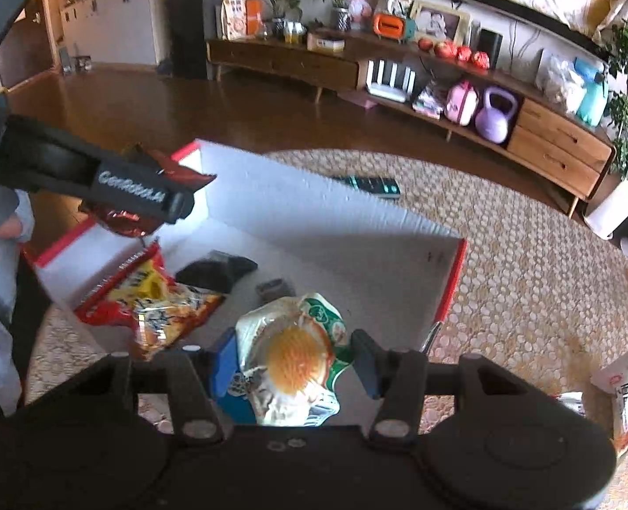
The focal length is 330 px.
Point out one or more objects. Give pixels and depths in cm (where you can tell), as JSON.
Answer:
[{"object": "clear snack pack", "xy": [292, 355]}, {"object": "white box", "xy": [349, 222], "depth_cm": 29.2}]

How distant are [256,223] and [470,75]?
1.56 meters

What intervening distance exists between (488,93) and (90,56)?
4.19m

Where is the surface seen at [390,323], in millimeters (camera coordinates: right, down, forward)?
(75, 66, 308)

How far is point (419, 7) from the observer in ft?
4.53

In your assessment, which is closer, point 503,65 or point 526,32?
point 526,32

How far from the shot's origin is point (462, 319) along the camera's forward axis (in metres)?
0.32

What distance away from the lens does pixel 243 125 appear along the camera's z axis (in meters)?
1.65

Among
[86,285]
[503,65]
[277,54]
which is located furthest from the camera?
[277,54]

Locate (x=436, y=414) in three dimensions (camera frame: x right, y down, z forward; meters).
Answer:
(0.108, 0.138, 0.248)

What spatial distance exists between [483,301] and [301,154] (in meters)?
0.35

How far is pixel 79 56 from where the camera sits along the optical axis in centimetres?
287.8

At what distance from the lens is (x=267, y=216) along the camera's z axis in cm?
33.9

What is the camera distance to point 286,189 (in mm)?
305

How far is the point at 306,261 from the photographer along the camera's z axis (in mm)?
351

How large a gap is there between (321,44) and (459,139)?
947 mm

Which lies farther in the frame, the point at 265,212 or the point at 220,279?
the point at 265,212

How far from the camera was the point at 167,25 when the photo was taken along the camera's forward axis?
2.10 m
